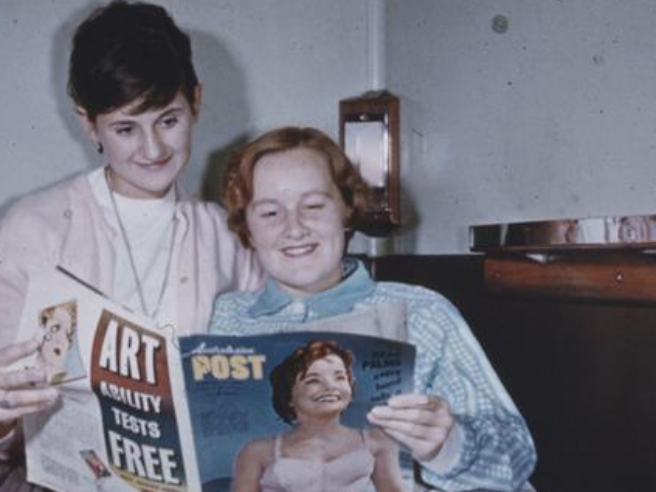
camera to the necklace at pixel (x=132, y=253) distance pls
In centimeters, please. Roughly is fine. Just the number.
173
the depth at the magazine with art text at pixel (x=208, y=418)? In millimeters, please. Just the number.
1443
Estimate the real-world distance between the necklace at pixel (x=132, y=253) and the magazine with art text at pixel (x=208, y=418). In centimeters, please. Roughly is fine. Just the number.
36
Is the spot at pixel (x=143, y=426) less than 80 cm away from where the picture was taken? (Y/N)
N.
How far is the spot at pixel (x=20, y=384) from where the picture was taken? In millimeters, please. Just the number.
1494
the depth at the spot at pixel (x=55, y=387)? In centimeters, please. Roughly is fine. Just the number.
148
